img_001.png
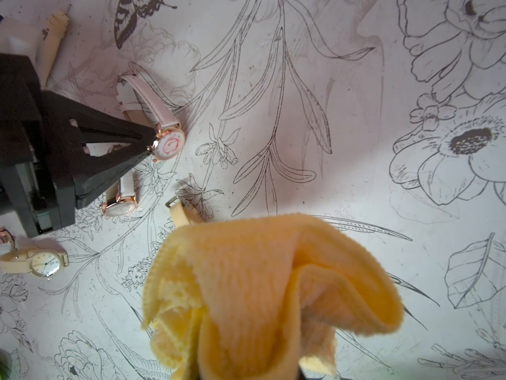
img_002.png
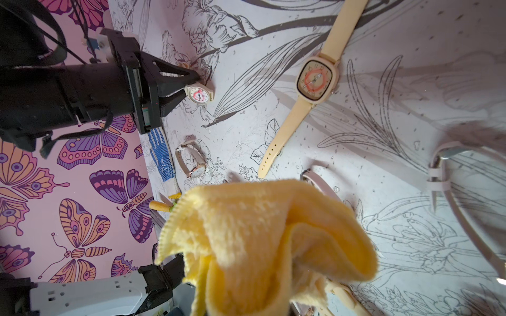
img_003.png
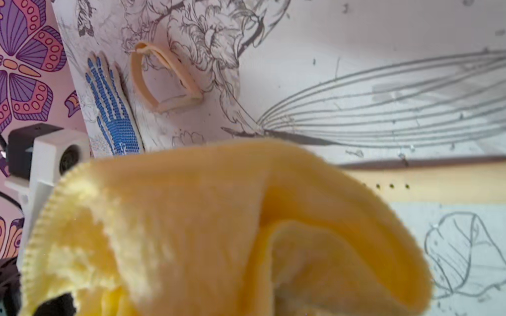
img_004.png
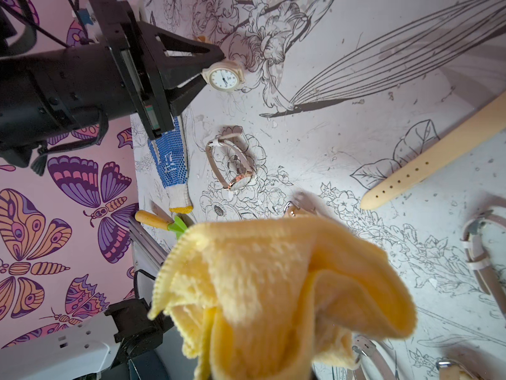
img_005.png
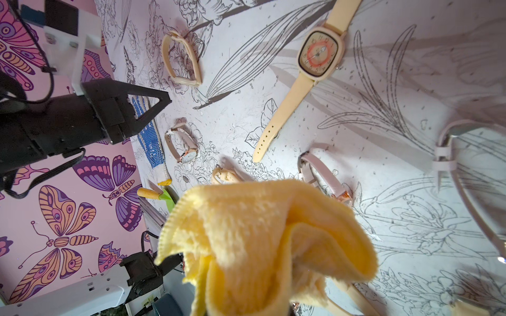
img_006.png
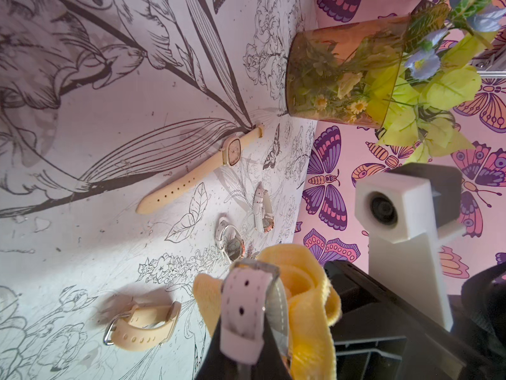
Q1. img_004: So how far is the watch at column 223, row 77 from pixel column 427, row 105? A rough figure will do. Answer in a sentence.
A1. From the watch at column 223, row 77 to pixel column 427, row 105 it is 173 millimetres.

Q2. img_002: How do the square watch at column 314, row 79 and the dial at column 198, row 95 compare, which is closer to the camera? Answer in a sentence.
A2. Between the square watch at column 314, row 79 and the dial at column 198, row 95, the lens is nearest to the square watch.

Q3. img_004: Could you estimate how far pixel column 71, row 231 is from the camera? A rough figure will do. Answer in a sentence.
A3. Pixel column 71, row 231 is at a depth of 562 millimetres.

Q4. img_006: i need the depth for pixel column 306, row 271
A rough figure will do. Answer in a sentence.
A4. The camera's distance to pixel column 306, row 271 comes out to 118 millimetres.

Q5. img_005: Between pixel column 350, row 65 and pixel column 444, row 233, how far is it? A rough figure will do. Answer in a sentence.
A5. The actual distance between pixel column 444, row 233 and pixel column 350, row 65 is close to 132 millimetres.

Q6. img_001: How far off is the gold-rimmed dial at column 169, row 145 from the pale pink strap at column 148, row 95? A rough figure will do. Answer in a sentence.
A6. The vector from the pale pink strap at column 148, row 95 to the gold-rimmed dial at column 169, row 145 has a length of 43 millimetres.

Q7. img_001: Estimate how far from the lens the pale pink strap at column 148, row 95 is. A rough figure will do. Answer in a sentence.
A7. From the lens, the pale pink strap at column 148, row 95 is about 180 millimetres away.

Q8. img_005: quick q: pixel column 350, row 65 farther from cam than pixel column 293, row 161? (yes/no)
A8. No.

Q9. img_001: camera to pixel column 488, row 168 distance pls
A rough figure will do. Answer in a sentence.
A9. The picture puts pixel column 488, row 168 at a depth of 147 millimetres.

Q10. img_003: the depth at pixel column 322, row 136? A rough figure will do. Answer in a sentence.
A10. Pixel column 322, row 136 is at a depth of 194 millimetres.

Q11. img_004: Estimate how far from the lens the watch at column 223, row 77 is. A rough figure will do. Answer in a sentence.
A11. Measured from the camera, the watch at column 223, row 77 is 212 millimetres away.

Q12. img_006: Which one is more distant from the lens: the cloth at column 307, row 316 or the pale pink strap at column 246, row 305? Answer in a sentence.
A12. Of the pair the cloth at column 307, row 316 and the pale pink strap at column 246, row 305, the one farther out is the cloth.

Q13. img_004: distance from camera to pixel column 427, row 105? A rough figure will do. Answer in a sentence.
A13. The camera's distance to pixel column 427, row 105 comes out to 142 millimetres.

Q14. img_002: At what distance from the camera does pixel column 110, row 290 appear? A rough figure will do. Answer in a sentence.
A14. Judging by eye, pixel column 110, row 290 is 358 millimetres from the camera.

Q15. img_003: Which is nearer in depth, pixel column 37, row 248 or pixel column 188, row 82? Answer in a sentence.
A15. When pixel column 37, row 248 and pixel column 188, row 82 are compared by distance to the camera, the closer is pixel column 37, row 248.

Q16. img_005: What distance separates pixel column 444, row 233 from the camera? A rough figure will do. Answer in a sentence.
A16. The depth at pixel column 444, row 233 is 127 millimetres.

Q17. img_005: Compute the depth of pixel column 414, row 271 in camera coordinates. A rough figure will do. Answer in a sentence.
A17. Measured from the camera, pixel column 414, row 271 is 146 millimetres away.

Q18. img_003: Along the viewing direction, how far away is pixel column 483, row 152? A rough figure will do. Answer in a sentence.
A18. The camera is separated from pixel column 483, row 152 by 145 millimetres.

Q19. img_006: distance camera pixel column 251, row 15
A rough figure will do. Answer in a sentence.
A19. Pixel column 251, row 15 is at a depth of 244 millimetres.

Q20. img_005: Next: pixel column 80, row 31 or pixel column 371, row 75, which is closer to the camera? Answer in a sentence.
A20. Pixel column 80, row 31 and pixel column 371, row 75 differ in depth, and the closer of them is pixel column 371, row 75.

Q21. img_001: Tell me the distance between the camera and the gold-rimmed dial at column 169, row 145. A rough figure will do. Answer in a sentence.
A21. From the lens, the gold-rimmed dial at column 169, row 145 is about 183 millimetres away.

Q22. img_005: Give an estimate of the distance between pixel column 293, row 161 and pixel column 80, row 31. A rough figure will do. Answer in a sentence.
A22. As the crow flies, pixel column 293, row 161 to pixel column 80, row 31 is 271 millimetres.

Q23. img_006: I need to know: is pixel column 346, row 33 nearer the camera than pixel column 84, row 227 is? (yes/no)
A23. No.

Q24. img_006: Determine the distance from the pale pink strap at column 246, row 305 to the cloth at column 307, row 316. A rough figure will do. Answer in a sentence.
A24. The vector from the pale pink strap at column 246, row 305 to the cloth at column 307, row 316 has a length of 46 millimetres.

